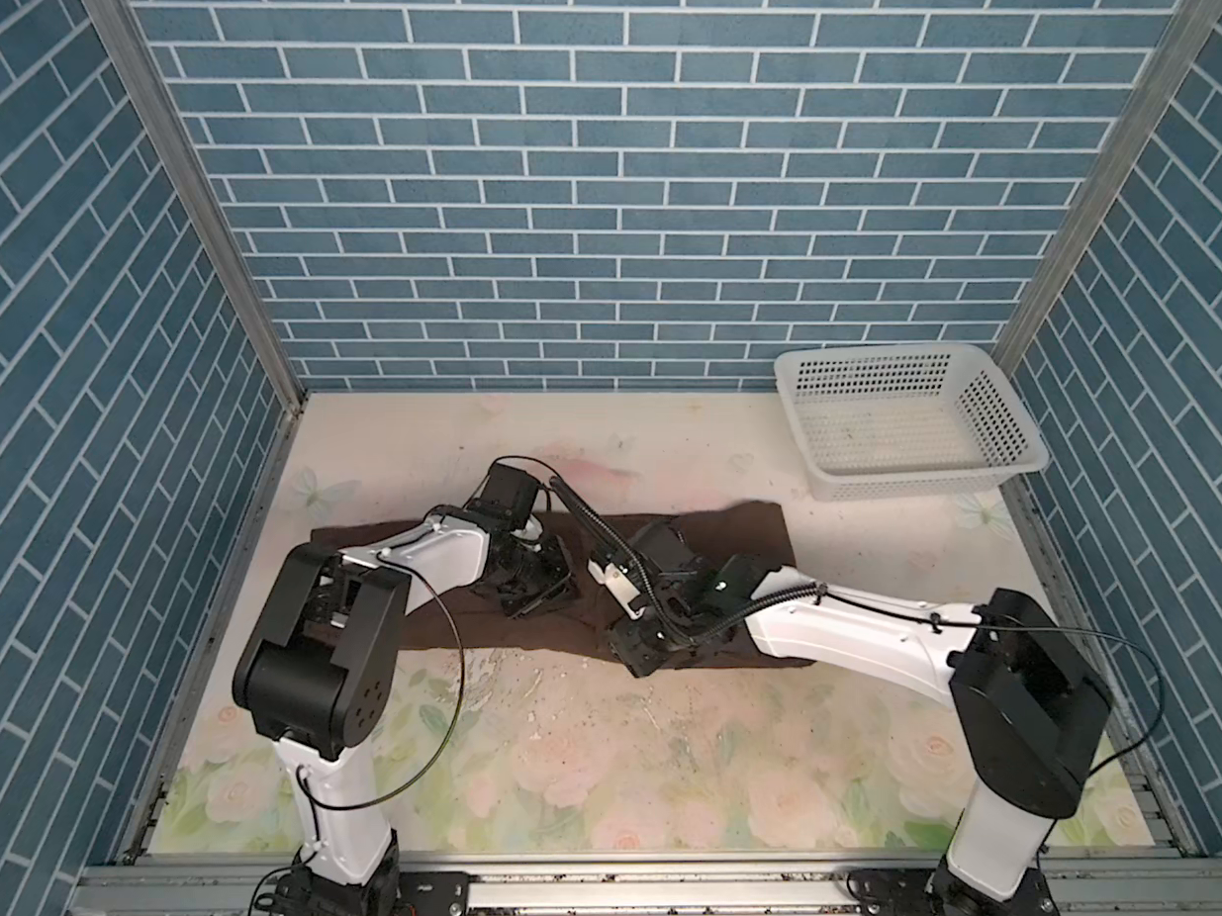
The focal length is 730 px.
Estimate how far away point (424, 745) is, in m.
0.87
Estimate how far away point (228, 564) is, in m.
1.07
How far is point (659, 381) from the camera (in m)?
1.26
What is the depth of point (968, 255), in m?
1.07
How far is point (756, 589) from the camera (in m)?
0.62
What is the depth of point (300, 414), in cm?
123.4
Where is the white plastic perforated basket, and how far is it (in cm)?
(880, 421), 120.0 cm
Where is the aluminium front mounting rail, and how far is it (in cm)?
(199, 913), 76.6 cm
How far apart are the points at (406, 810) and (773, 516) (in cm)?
60.0
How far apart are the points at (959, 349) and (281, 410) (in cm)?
114.0
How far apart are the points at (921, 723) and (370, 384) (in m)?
0.99
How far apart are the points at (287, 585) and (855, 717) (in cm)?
68.1
